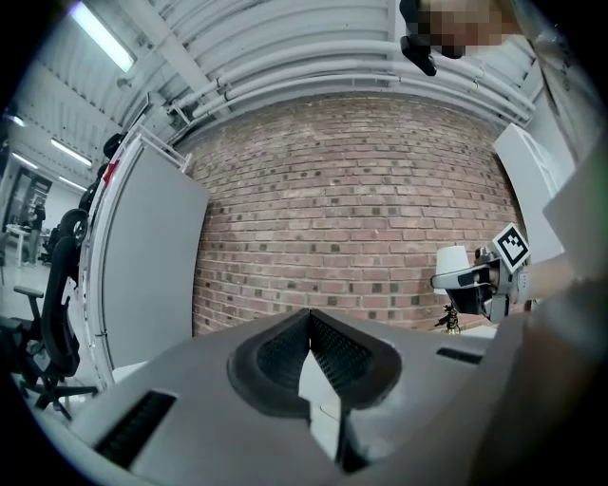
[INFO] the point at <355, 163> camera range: 70.5 cm
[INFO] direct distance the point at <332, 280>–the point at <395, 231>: 36.7 cm
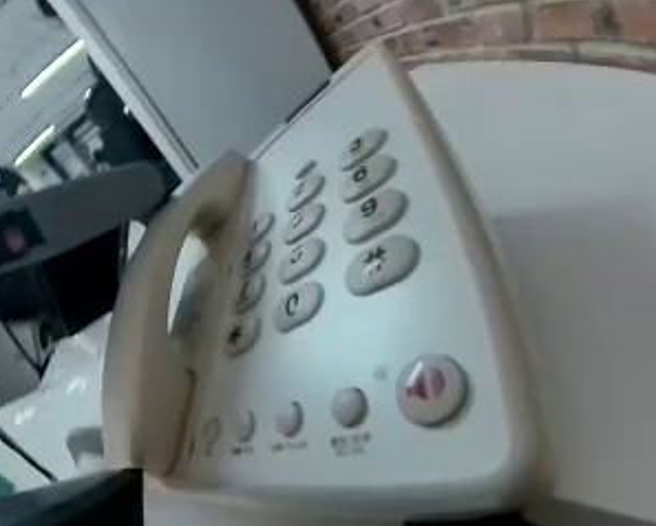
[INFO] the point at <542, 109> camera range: 29.4 cm
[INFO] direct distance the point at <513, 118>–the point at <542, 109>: 3.0 cm
